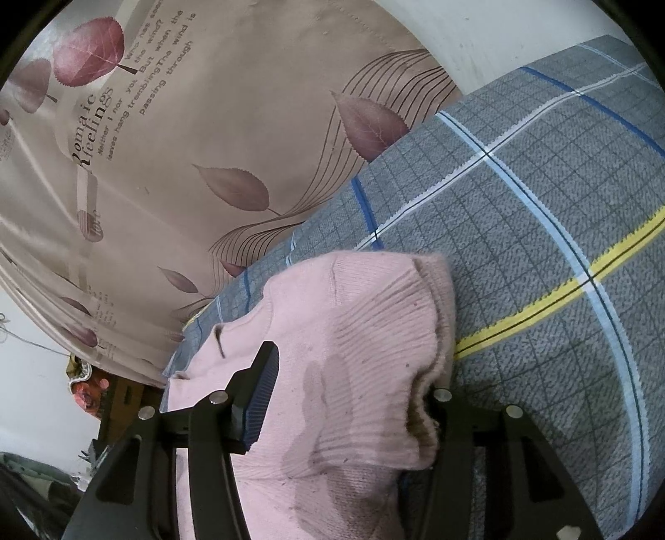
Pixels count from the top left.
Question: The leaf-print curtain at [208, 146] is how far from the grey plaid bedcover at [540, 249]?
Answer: Roughly 10.9 in

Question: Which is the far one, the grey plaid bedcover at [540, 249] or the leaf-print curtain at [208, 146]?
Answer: The leaf-print curtain

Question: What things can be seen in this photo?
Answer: A folded pink knit garment, a grey plaid cover, a curtain printed with leaves, a black gripper, and some small clutter at the left edge.

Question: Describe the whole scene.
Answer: A black two-fingered gripper is positioned around a pink ribbed knit garment resting on a grey checked cover with blue, white and yellow stripes. Behind it hangs a pale pinkish curtain printed with dusky leaves, curving lines and some text. The view is tilted, with a white wall at the top and some dark clutter at the lower left.

